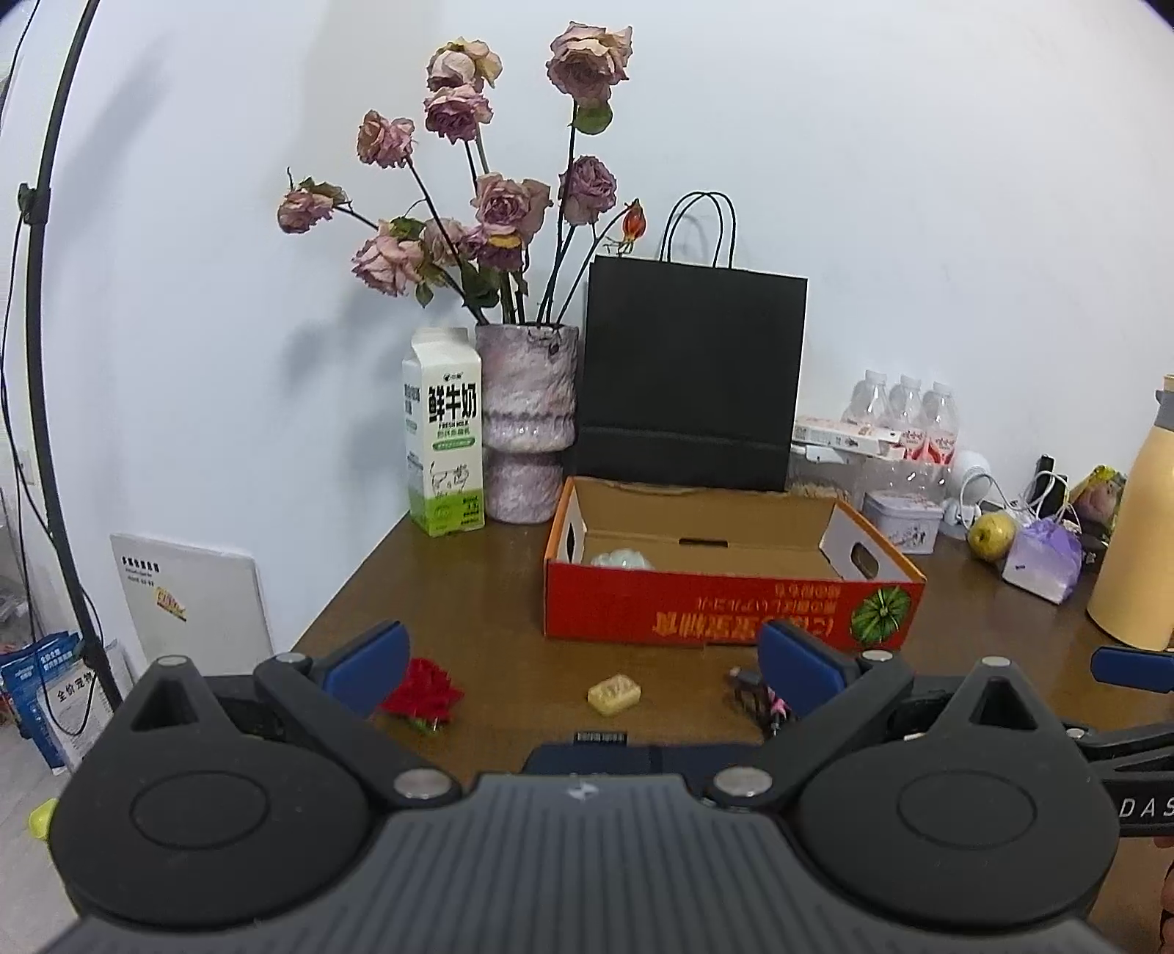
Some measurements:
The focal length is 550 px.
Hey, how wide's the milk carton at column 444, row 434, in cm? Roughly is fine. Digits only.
9
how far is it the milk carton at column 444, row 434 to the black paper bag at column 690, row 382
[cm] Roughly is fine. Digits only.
28
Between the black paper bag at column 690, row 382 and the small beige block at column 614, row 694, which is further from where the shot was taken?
black paper bag
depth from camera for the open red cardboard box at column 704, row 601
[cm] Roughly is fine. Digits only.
41
